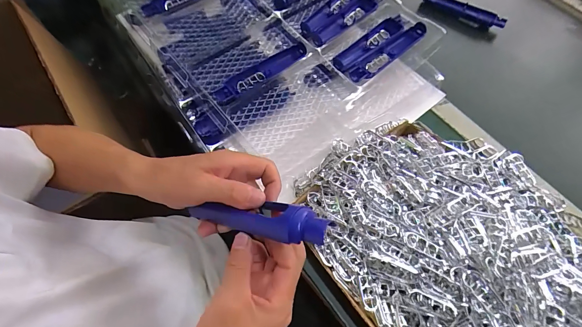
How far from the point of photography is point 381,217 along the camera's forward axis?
404 mm

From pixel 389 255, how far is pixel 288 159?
7.83 inches

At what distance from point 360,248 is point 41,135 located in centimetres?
43.4

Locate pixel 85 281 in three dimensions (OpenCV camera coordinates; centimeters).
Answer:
(-21.1, 12.1, 31.5)

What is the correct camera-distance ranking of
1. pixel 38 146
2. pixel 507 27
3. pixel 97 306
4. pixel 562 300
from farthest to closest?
pixel 507 27 → pixel 38 146 → pixel 562 300 → pixel 97 306

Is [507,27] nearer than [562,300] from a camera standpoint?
No

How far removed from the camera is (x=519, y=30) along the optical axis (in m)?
0.698

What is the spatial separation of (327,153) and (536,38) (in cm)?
59.6

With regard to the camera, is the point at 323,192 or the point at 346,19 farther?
the point at 346,19

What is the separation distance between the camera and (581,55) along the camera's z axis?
0.677 m

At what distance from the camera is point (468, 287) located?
1.176 ft

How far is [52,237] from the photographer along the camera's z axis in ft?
1.193

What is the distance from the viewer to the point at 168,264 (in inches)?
16.86

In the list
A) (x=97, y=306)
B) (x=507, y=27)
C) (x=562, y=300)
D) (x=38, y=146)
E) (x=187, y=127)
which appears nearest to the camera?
(x=97, y=306)

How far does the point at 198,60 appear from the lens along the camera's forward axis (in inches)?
20.51

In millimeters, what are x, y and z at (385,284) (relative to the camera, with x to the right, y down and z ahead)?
(117, 150, 381)

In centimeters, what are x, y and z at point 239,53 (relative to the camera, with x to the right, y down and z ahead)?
(-8.9, -19.2, 53.4)

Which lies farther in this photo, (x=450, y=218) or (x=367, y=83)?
(x=367, y=83)

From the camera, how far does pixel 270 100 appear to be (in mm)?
508

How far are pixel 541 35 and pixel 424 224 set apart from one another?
0.602 metres

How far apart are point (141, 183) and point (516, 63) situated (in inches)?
33.83

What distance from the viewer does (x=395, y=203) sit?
1.338 ft

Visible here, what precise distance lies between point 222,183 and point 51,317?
0.605ft
